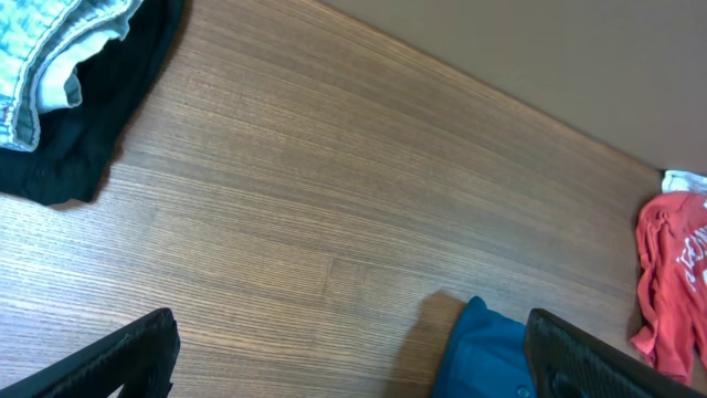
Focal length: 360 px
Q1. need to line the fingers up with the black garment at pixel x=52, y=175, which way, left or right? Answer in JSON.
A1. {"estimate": "left"}

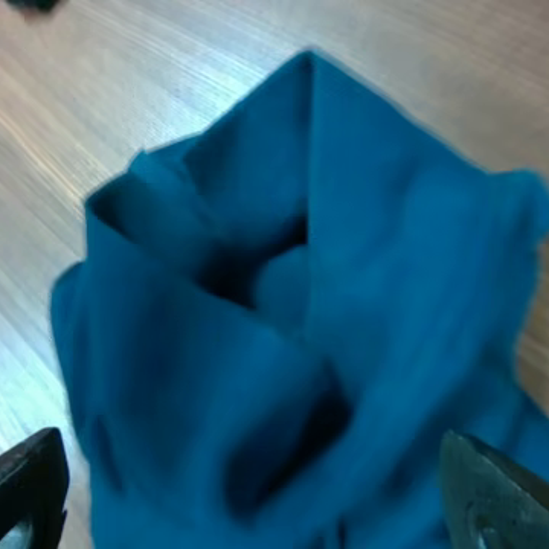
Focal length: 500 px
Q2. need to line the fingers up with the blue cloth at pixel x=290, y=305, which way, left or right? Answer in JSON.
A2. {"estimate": "right"}

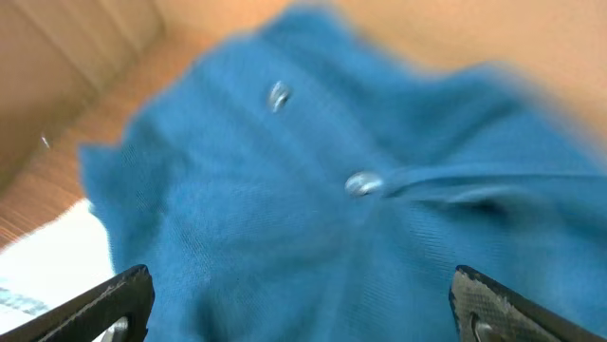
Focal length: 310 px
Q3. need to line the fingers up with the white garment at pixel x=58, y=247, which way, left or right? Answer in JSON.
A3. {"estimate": "left"}

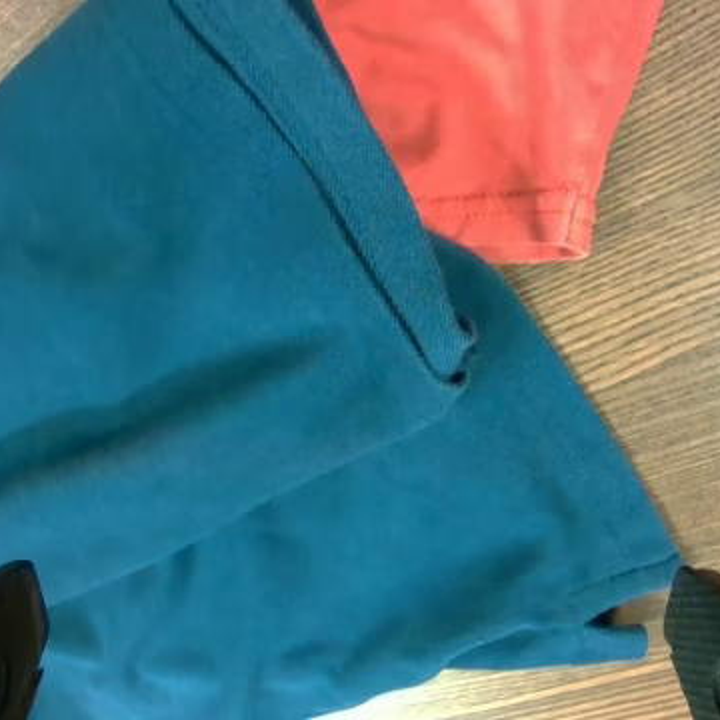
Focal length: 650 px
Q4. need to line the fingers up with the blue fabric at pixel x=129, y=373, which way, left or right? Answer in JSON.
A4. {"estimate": "left"}

